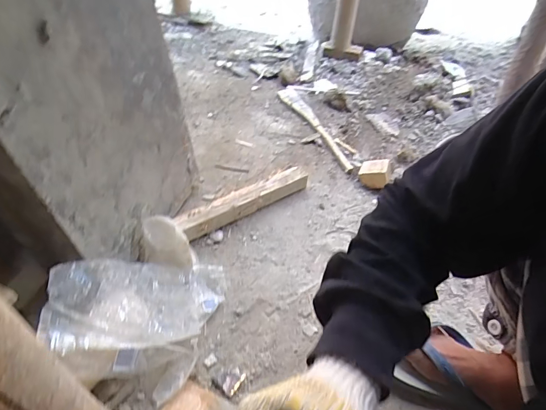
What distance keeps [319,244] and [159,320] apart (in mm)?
310

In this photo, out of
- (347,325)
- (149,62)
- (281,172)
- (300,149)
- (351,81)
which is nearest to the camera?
(347,325)

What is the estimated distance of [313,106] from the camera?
103.7 centimetres

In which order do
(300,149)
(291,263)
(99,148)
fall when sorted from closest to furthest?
(99,148), (291,263), (300,149)

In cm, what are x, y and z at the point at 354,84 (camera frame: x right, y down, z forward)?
(25.4, -37.5, 113.9)

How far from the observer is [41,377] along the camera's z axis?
0.784 feet

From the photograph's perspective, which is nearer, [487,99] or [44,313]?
[44,313]

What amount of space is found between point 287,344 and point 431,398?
0.205 metres

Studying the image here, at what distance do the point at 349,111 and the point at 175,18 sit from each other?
824mm

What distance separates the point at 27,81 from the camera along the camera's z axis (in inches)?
15.13

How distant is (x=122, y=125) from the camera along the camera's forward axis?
52.4cm

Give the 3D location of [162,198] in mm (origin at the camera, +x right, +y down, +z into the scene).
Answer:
(-193, -12, 658)

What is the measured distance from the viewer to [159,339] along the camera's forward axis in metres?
0.466

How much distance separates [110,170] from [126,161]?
0.109ft

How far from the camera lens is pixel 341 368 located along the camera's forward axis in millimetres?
252

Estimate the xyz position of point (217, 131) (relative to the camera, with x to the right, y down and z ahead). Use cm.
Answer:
(-13.8, -18.5, 93.5)

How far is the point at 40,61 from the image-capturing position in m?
0.393

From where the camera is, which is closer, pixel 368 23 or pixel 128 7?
pixel 128 7

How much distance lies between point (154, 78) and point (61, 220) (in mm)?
257

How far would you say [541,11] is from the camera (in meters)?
0.583

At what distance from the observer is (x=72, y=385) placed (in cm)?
29.0

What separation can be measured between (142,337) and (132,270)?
0.110 m
